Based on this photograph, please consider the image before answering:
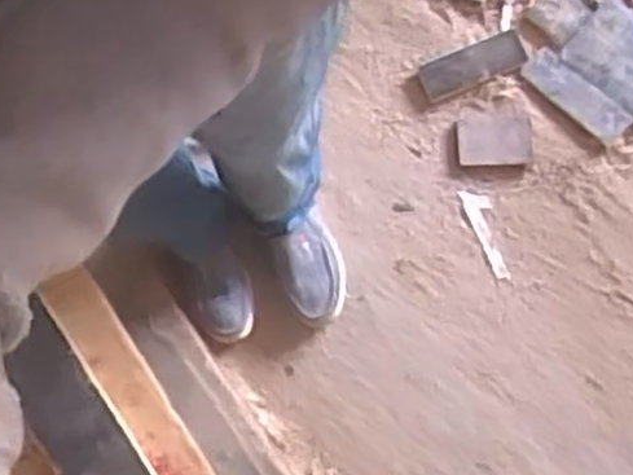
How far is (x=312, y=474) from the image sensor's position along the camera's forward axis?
1.381 metres

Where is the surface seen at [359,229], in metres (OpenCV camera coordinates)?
(0.070, -0.011, 1.474)

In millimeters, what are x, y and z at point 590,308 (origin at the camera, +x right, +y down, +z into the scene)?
(430, 112, 1419)

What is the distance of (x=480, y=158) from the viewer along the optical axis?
1.466 meters

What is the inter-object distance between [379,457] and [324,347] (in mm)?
188

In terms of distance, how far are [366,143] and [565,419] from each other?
535 millimetres

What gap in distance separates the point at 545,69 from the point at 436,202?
0.279m

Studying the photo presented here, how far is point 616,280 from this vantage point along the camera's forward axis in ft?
4.656

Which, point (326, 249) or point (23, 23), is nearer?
point (23, 23)

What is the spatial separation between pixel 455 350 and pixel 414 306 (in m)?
0.092

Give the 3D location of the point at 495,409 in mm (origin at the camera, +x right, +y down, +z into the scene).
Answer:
(272, 262, 1384)

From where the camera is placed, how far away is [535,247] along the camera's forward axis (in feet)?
4.703

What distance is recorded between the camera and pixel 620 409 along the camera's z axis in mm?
1372

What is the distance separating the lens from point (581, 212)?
1.432 meters

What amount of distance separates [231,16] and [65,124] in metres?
0.077

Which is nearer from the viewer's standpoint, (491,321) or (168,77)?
(168,77)

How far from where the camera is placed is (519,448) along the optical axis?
54.00 inches

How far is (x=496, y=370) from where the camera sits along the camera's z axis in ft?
4.584

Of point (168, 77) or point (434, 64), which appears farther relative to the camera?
point (434, 64)

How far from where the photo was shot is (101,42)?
0.325 meters

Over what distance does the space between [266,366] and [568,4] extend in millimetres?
752
